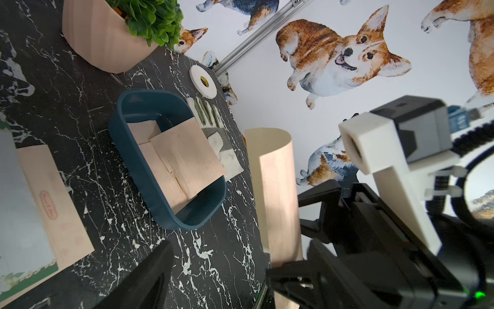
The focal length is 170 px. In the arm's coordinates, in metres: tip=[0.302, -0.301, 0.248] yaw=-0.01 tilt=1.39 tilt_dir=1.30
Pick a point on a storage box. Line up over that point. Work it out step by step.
Storage box: pixel (128, 150)
Going straight down, the gripper lands at: (72, 291)
Gap right in the image: about -0.035 m, after correcting for the viewing angle (in raw pixels, the point is right of the landing spot)
Gap up in the image: about 0.152 m
Image right, in the arm's axes = (cos(yaw), sin(yaw)) = (cos(-0.01), sin(-0.01)) = (1.000, -0.010)
Image up, in the arm's axes = (-sin(yaw), cos(yaw)) = (0.010, 1.000)
Move = gap right * image right + gap up * image up = -0.035 * (1.000, -0.010) + 0.152 * (0.010, 1.000) = (-0.033, 0.152) m
Target = tip + move = (0.302, -0.301) + (-0.033, 0.152) = (0.269, -0.149) m
Length of the move = sqrt((-0.033)^2 + 0.152^2) = 0.156 m
Lined up to begin with (within 0.02 m)? 0.156 >= 0.02, so no
